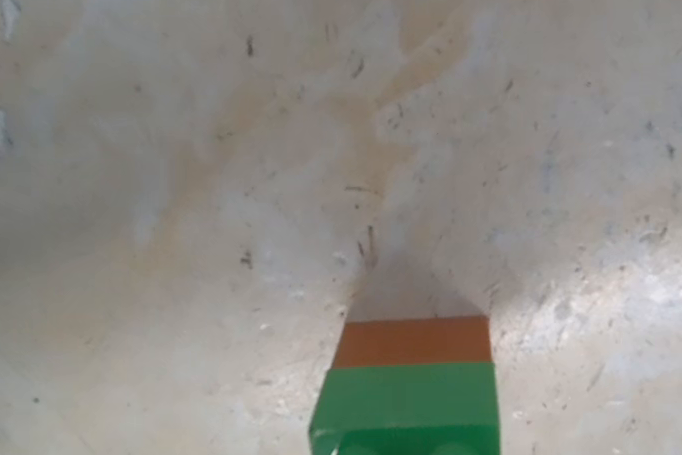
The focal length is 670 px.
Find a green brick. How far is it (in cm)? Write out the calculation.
Pixel: (403, 433)
Edge pixels: (309, 428), (498, 428)
Span in the image = 498 - 309 = 189 px
Actual span ~ 3.0 cm
Depth = focal length * actual span / span in the image = 670 * 3.0 / 189 = 10.6 cm
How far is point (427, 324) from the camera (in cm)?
14.4
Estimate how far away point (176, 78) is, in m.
0.132
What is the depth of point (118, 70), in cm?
13.2
